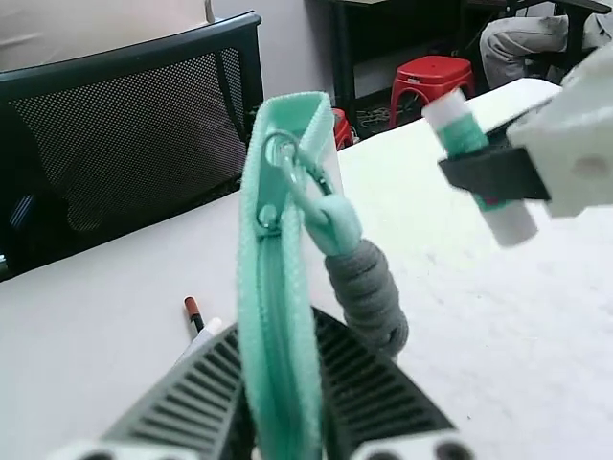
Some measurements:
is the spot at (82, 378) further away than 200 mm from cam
Yes
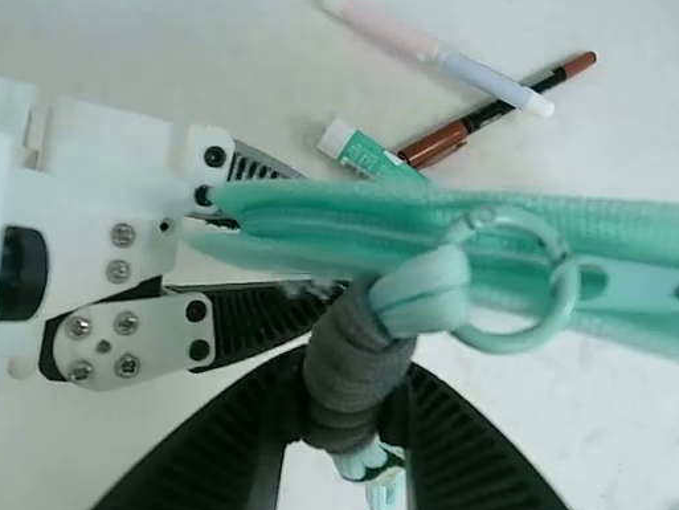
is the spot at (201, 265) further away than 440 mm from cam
No
